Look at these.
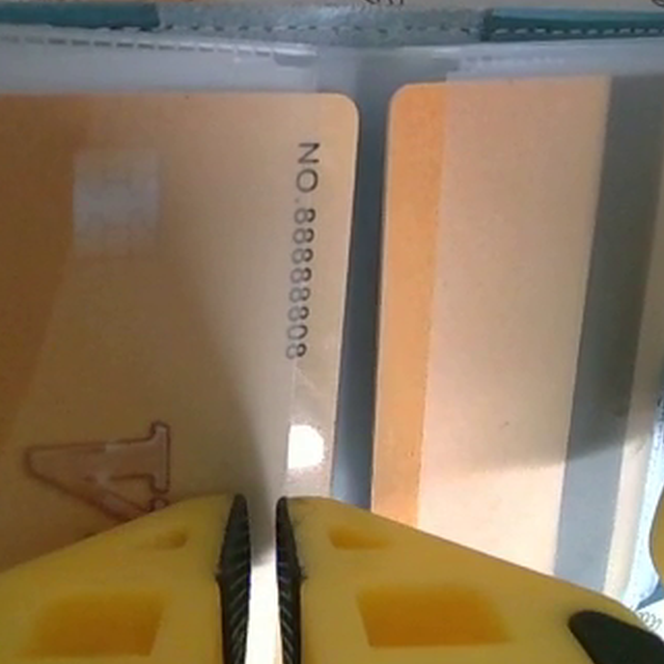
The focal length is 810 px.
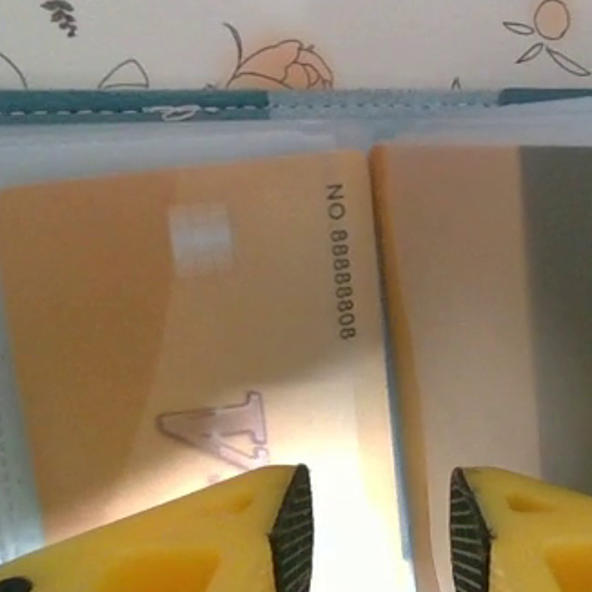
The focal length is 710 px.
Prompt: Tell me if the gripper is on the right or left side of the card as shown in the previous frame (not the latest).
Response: Right

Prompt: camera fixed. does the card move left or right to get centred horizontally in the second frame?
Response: Left

